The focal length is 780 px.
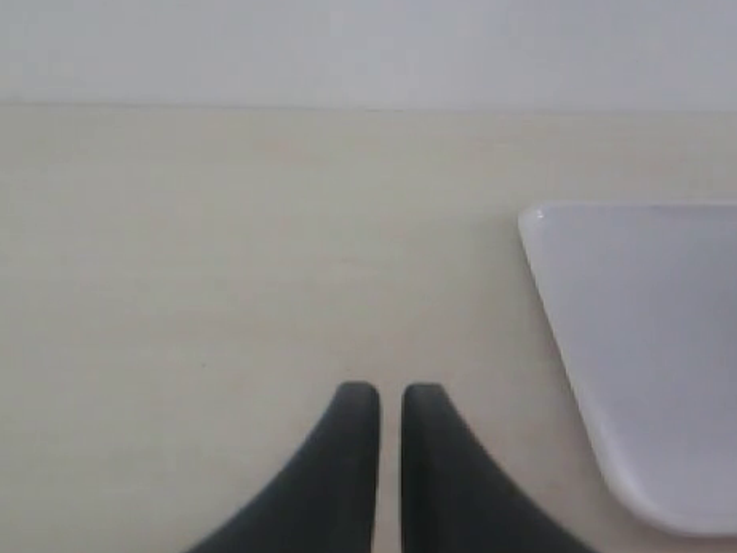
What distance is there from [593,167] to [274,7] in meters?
0.28

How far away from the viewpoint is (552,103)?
677 millimetres

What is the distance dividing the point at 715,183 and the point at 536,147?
0.449 ft

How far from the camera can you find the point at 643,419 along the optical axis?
0.39 metres

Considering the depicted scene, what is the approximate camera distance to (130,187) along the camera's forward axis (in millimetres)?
554

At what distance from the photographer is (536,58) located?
25.69 inches

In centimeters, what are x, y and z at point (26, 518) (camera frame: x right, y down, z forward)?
(-14.1, 10.0, 33.7)

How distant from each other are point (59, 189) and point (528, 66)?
38.0 cm

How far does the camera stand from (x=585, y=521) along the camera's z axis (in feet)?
1.11

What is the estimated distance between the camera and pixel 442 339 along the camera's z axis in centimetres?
42.9

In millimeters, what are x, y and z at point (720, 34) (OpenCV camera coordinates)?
(295, -203, 648)

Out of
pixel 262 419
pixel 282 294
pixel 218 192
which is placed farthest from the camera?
pixel 218 192

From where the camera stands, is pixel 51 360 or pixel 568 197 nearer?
pixel 51 360

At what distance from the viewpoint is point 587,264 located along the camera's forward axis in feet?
1.62

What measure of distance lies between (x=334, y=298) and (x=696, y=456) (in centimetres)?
20.8

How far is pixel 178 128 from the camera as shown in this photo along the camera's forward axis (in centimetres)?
63.1

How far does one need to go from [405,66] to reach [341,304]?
0.914 ft

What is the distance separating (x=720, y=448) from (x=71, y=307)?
347 mm

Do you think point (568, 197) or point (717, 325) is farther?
point (568, 197)

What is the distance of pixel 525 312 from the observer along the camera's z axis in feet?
1.48

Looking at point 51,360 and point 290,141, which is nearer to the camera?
point 51,360

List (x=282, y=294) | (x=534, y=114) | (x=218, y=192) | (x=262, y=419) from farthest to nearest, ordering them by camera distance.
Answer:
(x=534, y=114), (x=218, y=192), (x=282, y=294), (x=262, y=419)

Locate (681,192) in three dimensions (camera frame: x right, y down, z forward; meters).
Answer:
(0.230, -0.062, 0.570)
